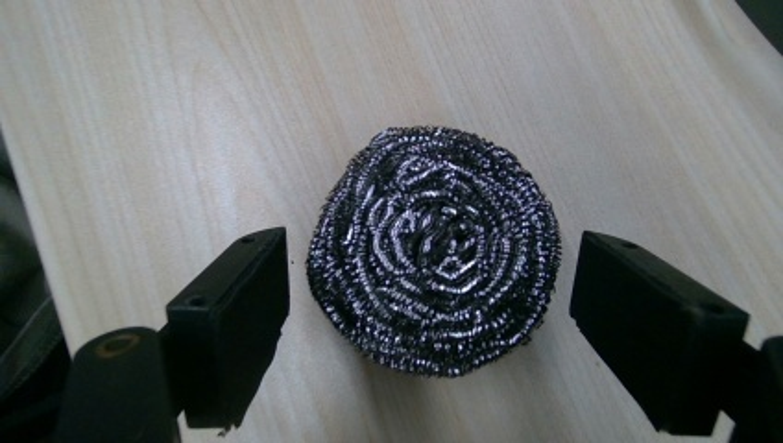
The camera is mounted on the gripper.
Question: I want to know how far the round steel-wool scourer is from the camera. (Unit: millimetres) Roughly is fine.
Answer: Roughly 97 mm from the viewpoint.

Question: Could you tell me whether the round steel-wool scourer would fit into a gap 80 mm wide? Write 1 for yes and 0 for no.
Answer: 1

